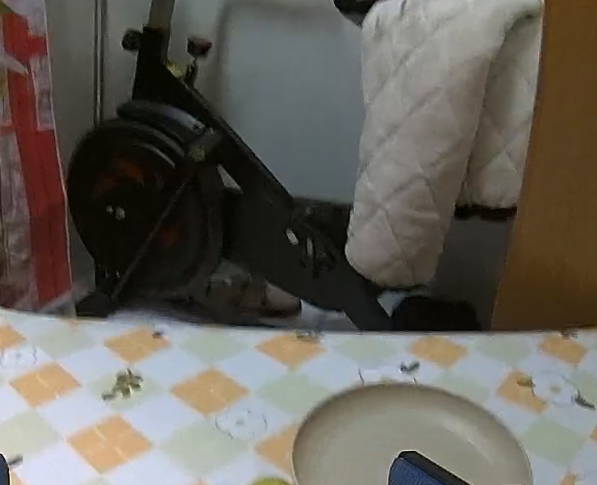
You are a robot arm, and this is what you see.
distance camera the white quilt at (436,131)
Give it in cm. About 91.5cm.
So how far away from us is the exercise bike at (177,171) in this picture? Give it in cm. About 134.5cm.
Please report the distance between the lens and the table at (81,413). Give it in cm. About 50.1cm.
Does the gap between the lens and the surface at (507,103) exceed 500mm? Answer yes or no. Yes.
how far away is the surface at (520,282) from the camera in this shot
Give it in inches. About 32.7in.
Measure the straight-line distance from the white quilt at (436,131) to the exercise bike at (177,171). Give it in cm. About 64.9cm.
